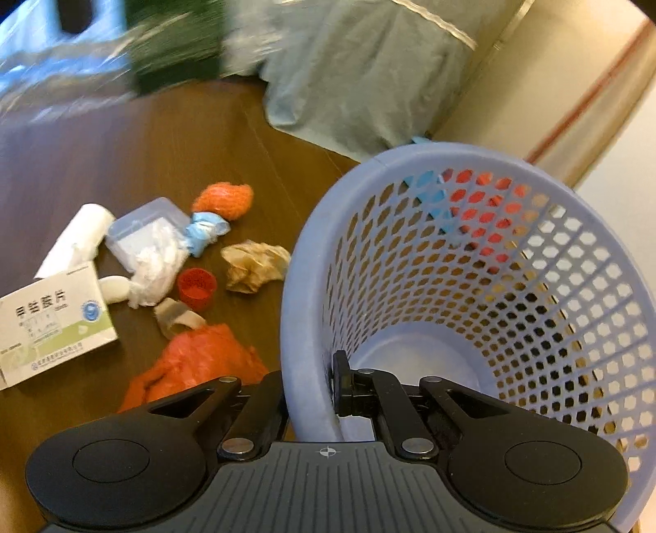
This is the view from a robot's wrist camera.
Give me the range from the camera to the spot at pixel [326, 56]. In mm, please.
Approx. 528 millimetres
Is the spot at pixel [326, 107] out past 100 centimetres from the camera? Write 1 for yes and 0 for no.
0
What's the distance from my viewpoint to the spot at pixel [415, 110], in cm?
Approx. 61.0 centimetres
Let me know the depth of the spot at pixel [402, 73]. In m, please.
Approx. 0.544 metres
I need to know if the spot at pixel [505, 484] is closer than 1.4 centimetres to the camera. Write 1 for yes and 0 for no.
0
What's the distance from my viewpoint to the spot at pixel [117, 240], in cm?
Approx. 28.3 centimetres
